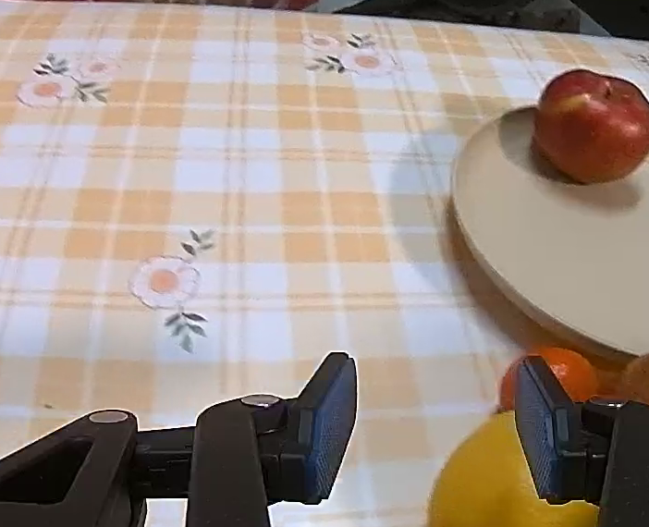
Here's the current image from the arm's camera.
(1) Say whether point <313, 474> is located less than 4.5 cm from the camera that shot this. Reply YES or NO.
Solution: NO
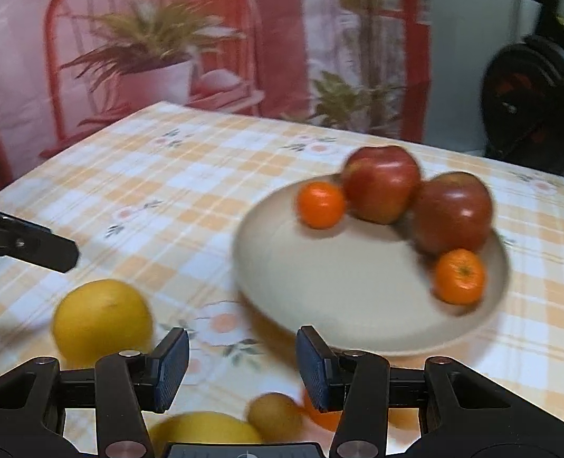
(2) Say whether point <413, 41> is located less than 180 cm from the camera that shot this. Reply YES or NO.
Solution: YES
